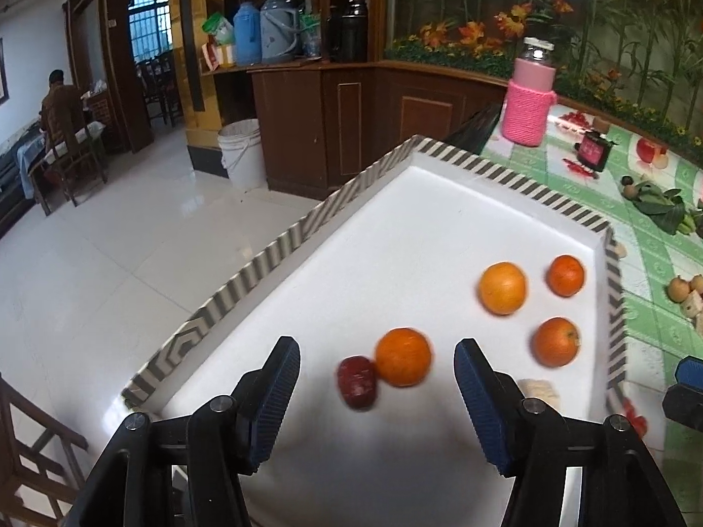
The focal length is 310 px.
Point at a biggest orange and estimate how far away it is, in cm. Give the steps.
Position in the image: (403, 355)
Endpoints: (403, 328), (403, 386)
Size in the image = 386 - 328 = 58 px
Actual size ≈ 3.0 cm
Depth = focal length · actual size / size in the image = 310 · 3.0 / 58 = 16.0 cm
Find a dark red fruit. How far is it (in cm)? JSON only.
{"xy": [355, 372], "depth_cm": 14.6}
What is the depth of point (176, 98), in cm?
284.0
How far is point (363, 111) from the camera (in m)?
1.341
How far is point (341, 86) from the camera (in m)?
1.221
